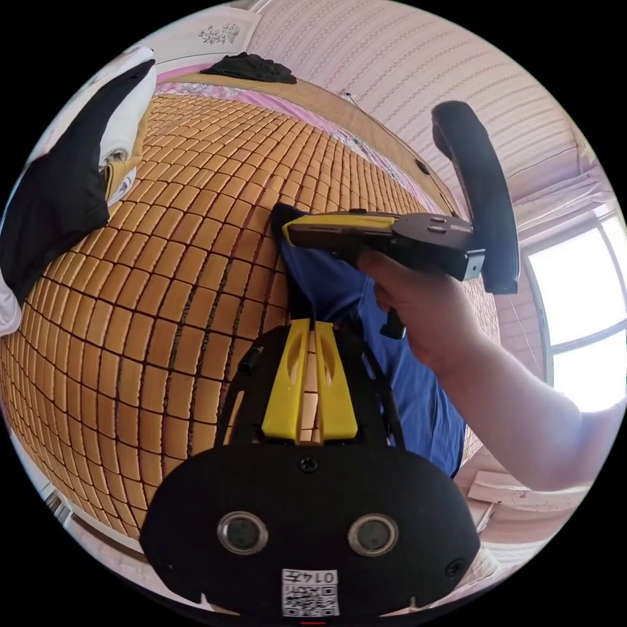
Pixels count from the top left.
In this picture, how far from the camera is the spot at pixel <235, 283>? (Unit: mm) -> Approx. 160 millimeters
Compare the depth of the spot at pixel <435, 392> and the spot at pixel <268, 383>. Which is farther? -> The spot at pixel <435, 392>
What's the z-distance of the spot at pixel <377, 420> from the camera? (Unit: mm) -> Approx. 63 millimeters
Need depth of the spot at pixel <436, 432> from the camera. (Unit: mm) -> Approx. 268 millimeters
How far from the camera would you say the spot at pixel <428, 428> is? (Unit: mm) -> Approx. 256 millimeters
In this picture, how far from the camera is the spot at pixel <324, 339>? (Unit: mm) -> Approx. 105 millimeters
